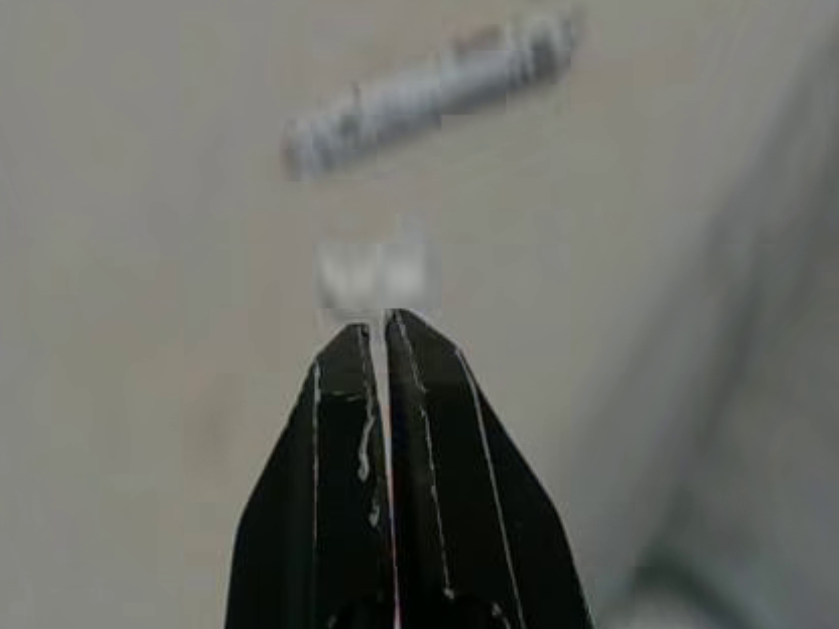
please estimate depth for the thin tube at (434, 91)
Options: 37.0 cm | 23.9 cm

37.0 cm

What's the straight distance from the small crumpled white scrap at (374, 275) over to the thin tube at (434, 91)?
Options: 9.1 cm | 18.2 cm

9.1 cm

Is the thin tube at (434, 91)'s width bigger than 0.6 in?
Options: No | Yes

Yes

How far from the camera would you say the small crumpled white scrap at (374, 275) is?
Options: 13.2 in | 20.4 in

13.2 in

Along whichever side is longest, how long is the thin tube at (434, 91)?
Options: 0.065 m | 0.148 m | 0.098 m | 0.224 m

0.148 m

